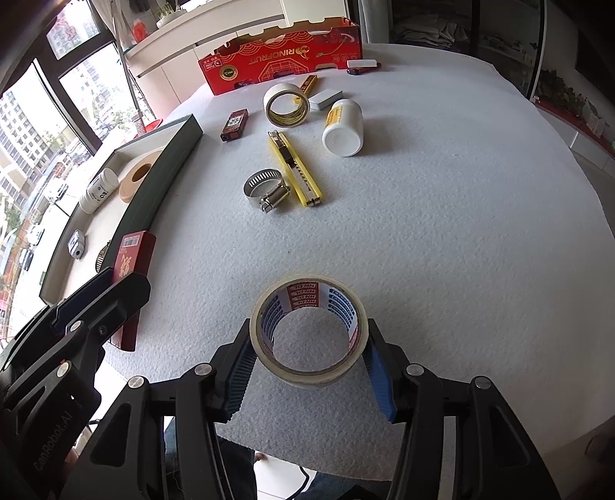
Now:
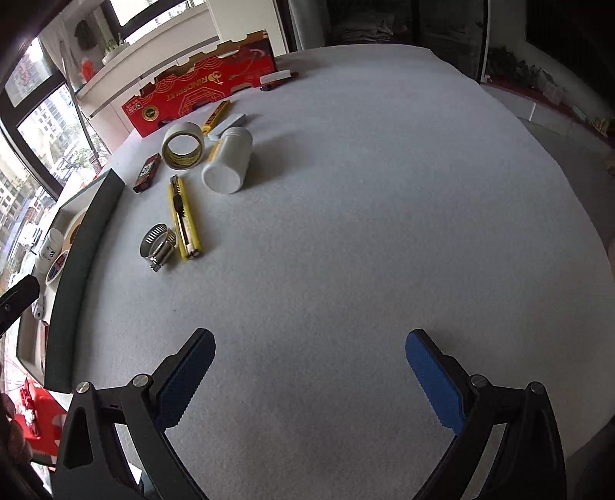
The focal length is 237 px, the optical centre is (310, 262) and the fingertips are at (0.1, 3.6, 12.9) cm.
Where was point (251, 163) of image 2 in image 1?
[364, 133]
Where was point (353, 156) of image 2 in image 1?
[451, 148]
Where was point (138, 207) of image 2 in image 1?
[226, 155]
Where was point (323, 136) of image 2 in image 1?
[421, 125]
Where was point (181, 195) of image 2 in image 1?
[288, 148]
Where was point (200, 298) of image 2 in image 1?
[321, 243]
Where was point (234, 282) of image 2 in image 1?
[360, 233]
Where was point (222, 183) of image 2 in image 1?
[341, 144]
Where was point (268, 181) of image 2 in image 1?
[379, 153]
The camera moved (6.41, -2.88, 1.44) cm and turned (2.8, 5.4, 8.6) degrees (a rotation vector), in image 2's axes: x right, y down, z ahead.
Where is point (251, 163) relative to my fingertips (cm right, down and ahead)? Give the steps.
In image 1: (364, 133)
Lens distortion: too large to triangulate
Depth: about 19.9 cm
Right of the camera: about -5.4 cm
Down from the camera: about -9.1 cm
From the fingertips = (right, down, depth) - fingertips = (-5.4, -9.1, 19.9) - (0.1, 3.6, 12.9) = (-5.5, -12.7, 7.0) cm
Would closing now pinch that exact spot? no
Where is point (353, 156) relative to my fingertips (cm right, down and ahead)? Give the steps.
In image 1: (451, 148)
Lens distortion: too large to triangulate
Depth: about 18.2 cm
Right of the camera: about 3.6 cm
Down from the camera: about -8.9 cm
From the fingertips = (right, down, depth) - fingertips = (3.6, -8.9, 18.2) - (0.1, 3.6, 12.9) = (3.5, -12.5, 5.3) cm
Would closing now pinch that exact spot? no
